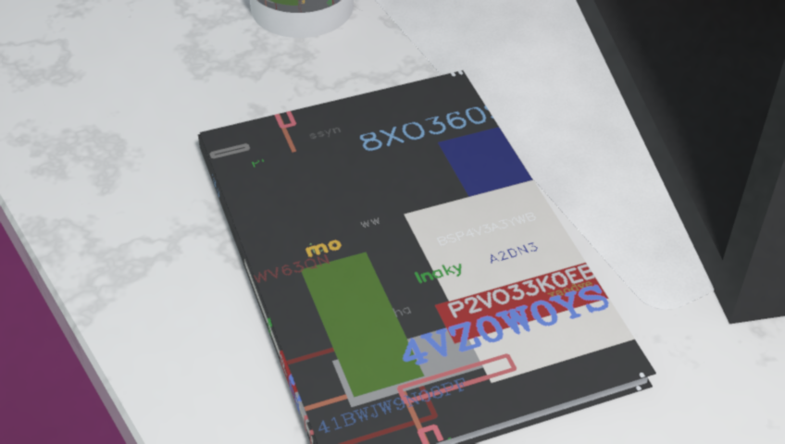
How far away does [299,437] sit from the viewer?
0.424m

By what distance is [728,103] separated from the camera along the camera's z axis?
0.523m

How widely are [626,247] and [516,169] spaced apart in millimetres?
57

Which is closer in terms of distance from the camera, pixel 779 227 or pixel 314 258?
pixel 779 227

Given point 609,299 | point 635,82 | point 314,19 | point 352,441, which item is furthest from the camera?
point 314,19

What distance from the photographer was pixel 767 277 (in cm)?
44.2

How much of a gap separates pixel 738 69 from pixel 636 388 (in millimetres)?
178

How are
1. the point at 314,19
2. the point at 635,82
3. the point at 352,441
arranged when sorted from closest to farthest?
the point at 352,441, the point at 635,82, the point at 314,19

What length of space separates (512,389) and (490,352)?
0.018m

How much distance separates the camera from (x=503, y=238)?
0.478 m

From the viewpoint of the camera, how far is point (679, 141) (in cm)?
50.6

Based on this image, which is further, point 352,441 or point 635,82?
point 635,82

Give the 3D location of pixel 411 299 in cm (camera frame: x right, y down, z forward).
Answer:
(0.7, 3.0, 45.6)

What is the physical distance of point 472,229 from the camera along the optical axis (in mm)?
481

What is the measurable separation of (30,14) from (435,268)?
0.870 feet

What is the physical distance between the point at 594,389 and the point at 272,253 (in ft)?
0.448

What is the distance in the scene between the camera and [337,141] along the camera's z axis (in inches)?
20.35

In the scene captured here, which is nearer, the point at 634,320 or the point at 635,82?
the point at 634,320

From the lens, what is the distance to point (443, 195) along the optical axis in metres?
0.495

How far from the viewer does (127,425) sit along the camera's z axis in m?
0.430

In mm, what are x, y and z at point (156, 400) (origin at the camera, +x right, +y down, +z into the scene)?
(-86, 65, 435)

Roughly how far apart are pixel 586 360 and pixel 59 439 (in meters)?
0.910

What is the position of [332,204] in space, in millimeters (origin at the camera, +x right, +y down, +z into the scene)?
(-25, -7, 491)
